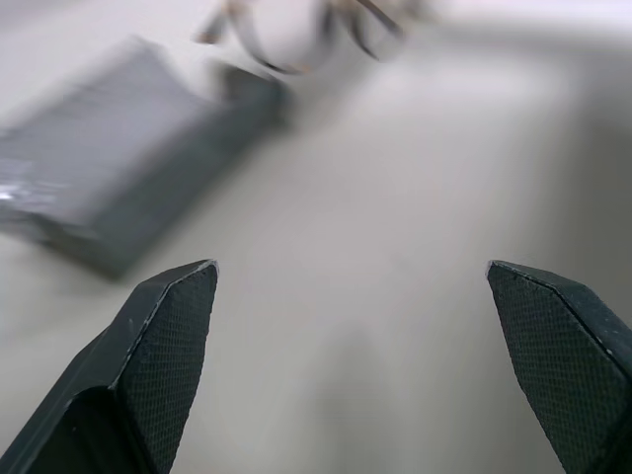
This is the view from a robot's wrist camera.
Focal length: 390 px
Compute the depth of point (355, 436) in camera coordinates. I need it in centimeters. A rough figure will do. Answer in a sentence.
Its depth is about 13 cm.

Does point (594, 348) or point (37, 247) sit farther from the camera? Answer in a sentence.
Point (37, 247) is more distant.

Which one's nearer, point (182, 341) or point (124, 249)? Answer in a sentence.
Point (182, 341) is in front.

From where the camera sits, does point (546, 418) lie nearer than point (186, 236)? Answer yes or no.
Yes

Straight-line distance, point (182, 341) to point (594, 348) in centimeters? A rough figure will do. Answer in a sentence.
They're about 7 cm apart.

Estimate, in the real 3D scene, the distance from point (37, 247) to point (186, 236). I need it in centimeters. A rough figure will do. Answer in a sentence.
The distance is about 8 cm.

